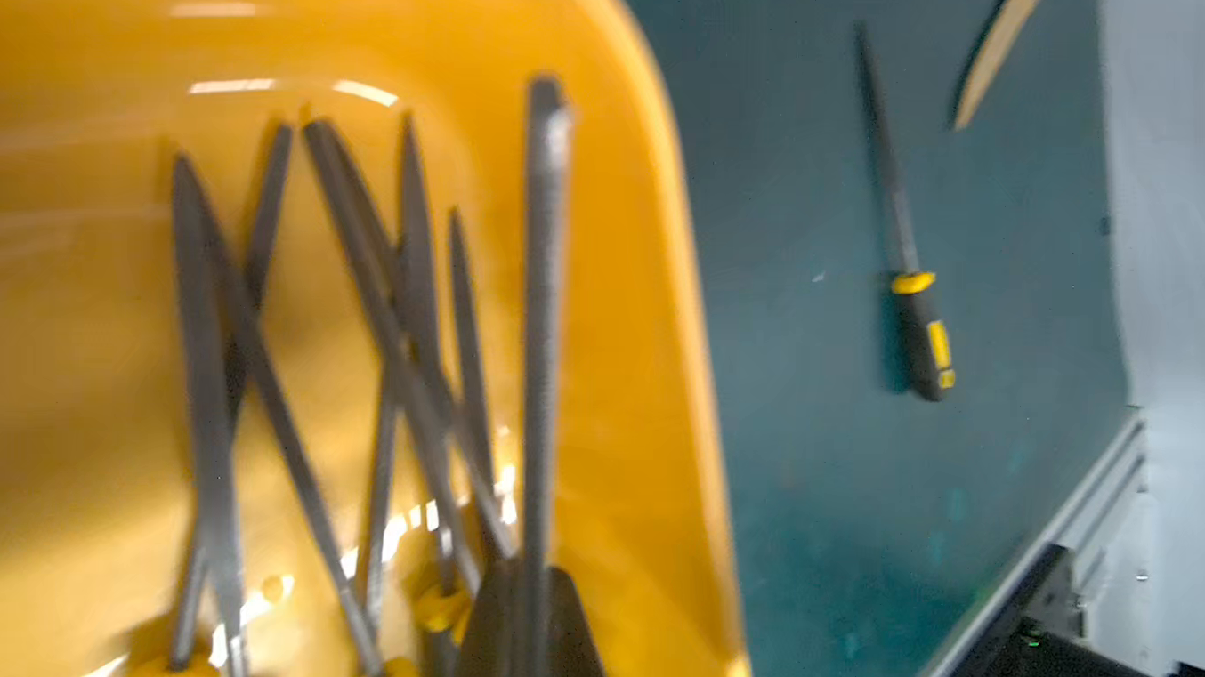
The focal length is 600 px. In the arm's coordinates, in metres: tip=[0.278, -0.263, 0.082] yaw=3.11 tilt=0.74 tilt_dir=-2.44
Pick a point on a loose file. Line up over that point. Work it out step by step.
Loose file: pixel (919, 331)
Spot straight below the gripper: (392, 489)
Gap right in the picture: about 0.251 m
Gap up in the picture: about 0.021 m
Picture right, in the arm's axes = (cos(yaw), sin(yaw)) = (cos(3.11), sin(3.11)) = (-1.000, 0.032)
Picture up, in the arm's axes = (-sin(yaw), cos(yaw)) = (-0.032, -1.000)
Move = gap right * picture right + gap up * picture up = 0.251 * (-1.000, 0.032) + 0.021 * (-0.032, -1.000) = (-0.252, -0.013) m
Goal = tip + move = (0.278, -0.263) + (-0.252, -0.013) = (0.026, -0.276) m
Length of the move = sqrt((-0.252)^2 + (-0.013)^2) = 0.252 m
Lined up before moving (within 0.02 m)? 0.252 >= 0.02, so no
